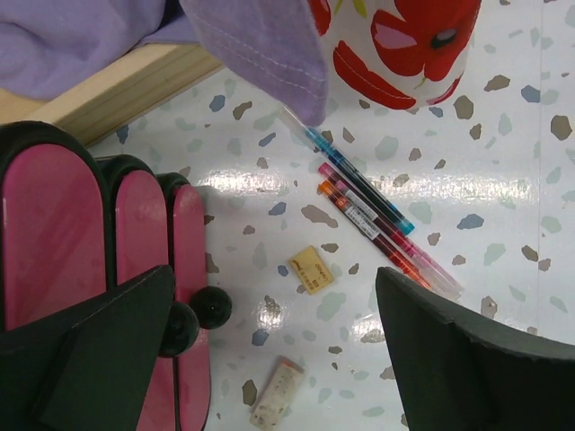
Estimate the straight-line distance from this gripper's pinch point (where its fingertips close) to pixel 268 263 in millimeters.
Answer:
135

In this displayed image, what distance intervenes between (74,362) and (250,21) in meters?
0.093

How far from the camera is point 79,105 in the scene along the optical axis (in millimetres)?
252

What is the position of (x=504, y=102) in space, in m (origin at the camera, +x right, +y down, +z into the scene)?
(0.162, -0.089, 0.265)

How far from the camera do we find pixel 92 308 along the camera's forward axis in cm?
9.5

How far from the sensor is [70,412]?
0.259 feet

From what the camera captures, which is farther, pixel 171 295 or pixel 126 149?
pixel 126 149

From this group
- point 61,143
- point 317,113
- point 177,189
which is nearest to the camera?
point 317,113

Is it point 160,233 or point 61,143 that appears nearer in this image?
point 61,143

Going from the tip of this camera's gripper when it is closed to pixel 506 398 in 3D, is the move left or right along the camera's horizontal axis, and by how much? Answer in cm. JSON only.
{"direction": "right", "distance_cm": 4.6}

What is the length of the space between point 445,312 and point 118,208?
6.17 inches

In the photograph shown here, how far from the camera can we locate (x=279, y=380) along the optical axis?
10.48 inches

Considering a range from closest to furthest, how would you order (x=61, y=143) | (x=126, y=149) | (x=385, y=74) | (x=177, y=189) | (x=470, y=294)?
(x=61, y=143)
(x=385, y=74)
(x=177, y=189)
(x=470, y=294)
(x=126, y=149)

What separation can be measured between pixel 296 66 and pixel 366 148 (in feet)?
0.646

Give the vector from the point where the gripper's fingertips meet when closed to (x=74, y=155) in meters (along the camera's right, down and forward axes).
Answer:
(-0.086, -0.051, 0.001)

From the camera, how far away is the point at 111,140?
0.305m

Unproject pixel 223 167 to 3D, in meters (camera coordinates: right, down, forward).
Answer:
(-0.058, -0.042, 0.291)

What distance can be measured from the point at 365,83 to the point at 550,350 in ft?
0.511

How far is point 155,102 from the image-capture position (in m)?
0.295

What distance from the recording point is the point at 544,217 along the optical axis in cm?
25.8

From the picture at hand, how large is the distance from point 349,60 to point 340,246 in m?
0.139

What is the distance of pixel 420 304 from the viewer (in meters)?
0.101

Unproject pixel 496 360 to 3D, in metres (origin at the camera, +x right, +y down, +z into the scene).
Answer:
(0.038, 0.026, 0.064)

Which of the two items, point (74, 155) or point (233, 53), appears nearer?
point (233, 53)

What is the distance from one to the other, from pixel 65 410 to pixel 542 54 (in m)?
0.347

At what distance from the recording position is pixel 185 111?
11.71 inches

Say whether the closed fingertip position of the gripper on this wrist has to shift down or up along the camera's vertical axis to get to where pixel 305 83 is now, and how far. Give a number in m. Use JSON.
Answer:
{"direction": "up", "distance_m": 0.060}
